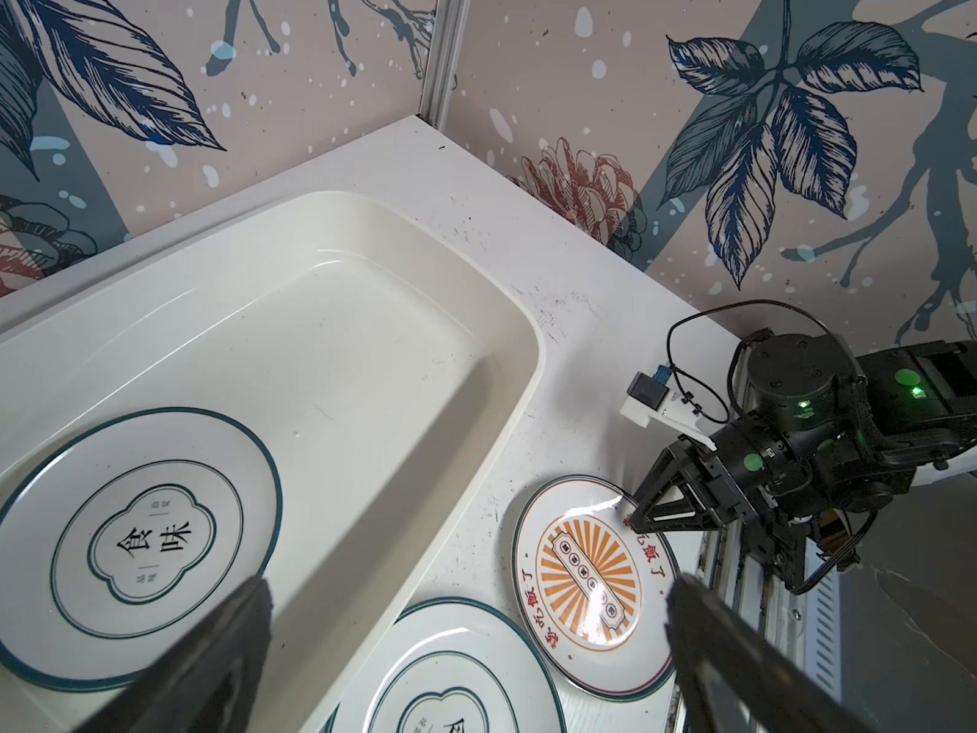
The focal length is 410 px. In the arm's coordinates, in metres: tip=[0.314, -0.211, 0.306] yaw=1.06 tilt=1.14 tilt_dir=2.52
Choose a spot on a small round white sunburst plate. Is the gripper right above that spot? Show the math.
Small round white sunburst plate: pixel (595, 573)
Where the gripper would land: (371, 671)
Gap right in the picture: about 0.208 m
Gap up in the picture: about 0.075 m
Picture right, in the arm's axes = (cos(yaw), sin(yaw)) = (cos(1.06), sin(1.06)) = (0.489, 0.872)
Picture up, in the arm's axes = (-sin(yaw), cos(yaw)) = (-0.872, 0.489)
Move = gap right * picture right + gap up * picture up = 0.208 * (0.489, 0.872) + 0.075 * (-0.872, 0.489) = (0.036, 0.218) m
Goal = tip + move = (0.314, -0.211) + (0.036, 0.218) = (0.350, 0.007) m
Distance to move = sqrt(0.036^2 + 0.218^2) = 0.221 m
Lined up (within 0.02 m)? 0.221 >= 0.02, so no
